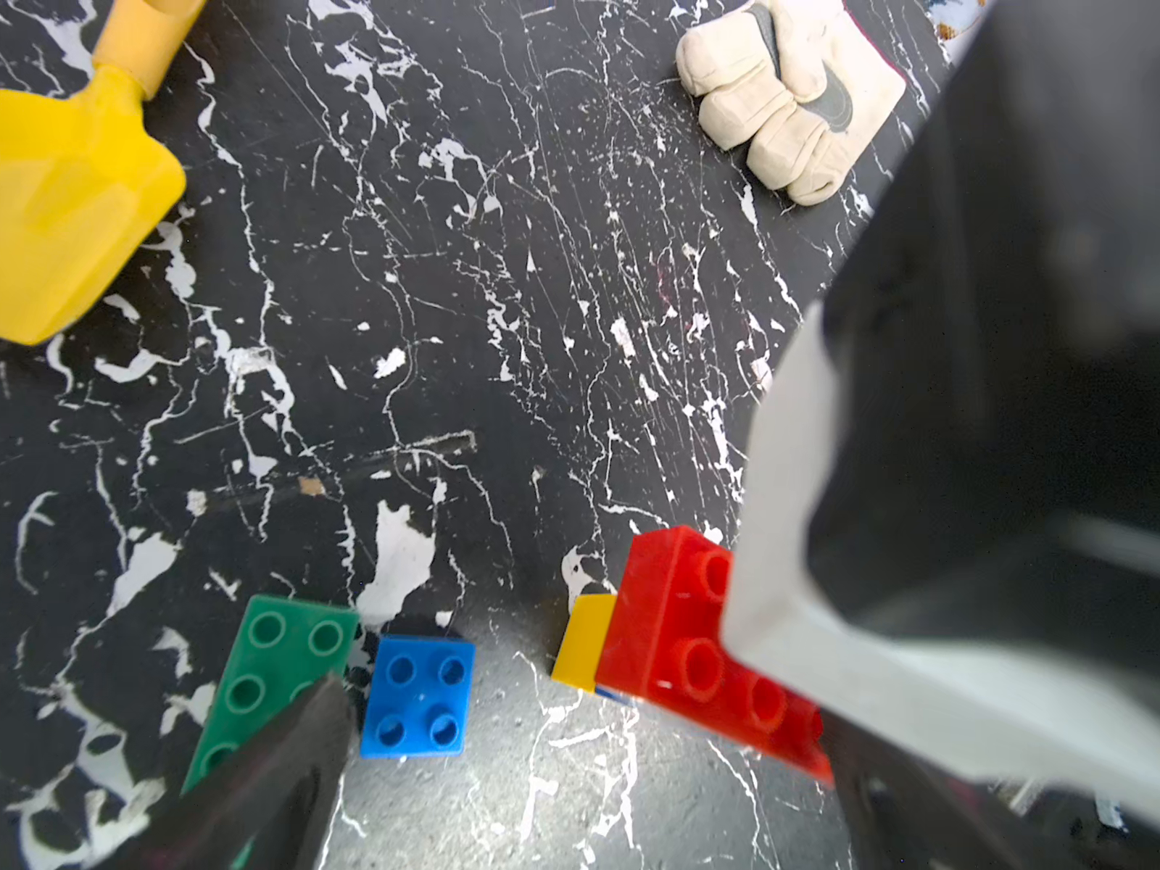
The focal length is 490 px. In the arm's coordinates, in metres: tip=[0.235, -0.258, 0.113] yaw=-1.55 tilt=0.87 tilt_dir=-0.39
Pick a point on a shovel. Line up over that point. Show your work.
Shovel: at (21, 204)
Going straight down, the gripper lands at: (473, 648)
Error right in the image ≈ -0.154 m
Error up in the image ≈ 0.129 m
Image right, in the arm's axes = (cos(yaw), sin(yaw)) = (cos(-1.55), sin(-1.55)) = (0.021, -1.000)
Image up, in the arm's axes = (-sin(yaw), cos(yaw)) = (1.000, 0.021)
Move = error right * image right + error up * image up = -0.154 * (0.021, -1.000) + 0.129 * (1.000, 0.021) = (0.126, 0.157) m
Goal = tip + move = (0.235, -0.258) + (0.126, 0.157) = (0.361, -0.101) m
Length of the move = sqrt(0.126^2 + 0.157^2) = 0.201 m
Already lined up (within 0.02 m)? 0.201 >= 0.02, so no
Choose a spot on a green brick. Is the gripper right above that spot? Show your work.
Green brick: at (270, 663)
Going straight down, the gripper lands at: (473, 648)
Error right in the image ≈ -0.064 m
Error up in the image ≈ 0.000 m
Image right, in the arm's axes = (cos(yaw), sin(yaw)) = (cos(-1.55), sin(-1.55)) = (0.021, -1.000)
Image up, in the arm's axes = (-sin(yaw), cos(yaw)) = (1.000, 0.021)
Move = error right * image right + error up * image up = -0.064 * (0.021, -1.000) + 0.000 * (1.000, 0.021) = (-0.001, 0.064) m
Goal = tip + move = (0.235, -0.258) + (-0.001, 0.064) = (0.234, -0.194) m
Length of the move = sqrt((-0.001)^2 + 0.064^2) = 0.064 m
Lined up (within 0.02 m)? 0.064 >= 0.02, so no
